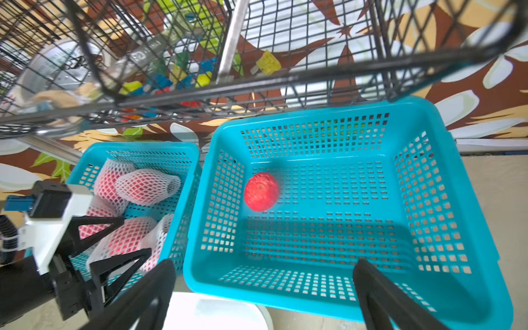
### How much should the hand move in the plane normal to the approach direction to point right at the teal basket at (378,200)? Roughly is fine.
Right 20 cm, then down 11 cm.

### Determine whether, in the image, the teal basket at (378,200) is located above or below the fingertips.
Above.

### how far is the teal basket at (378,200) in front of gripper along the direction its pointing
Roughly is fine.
20 cm.

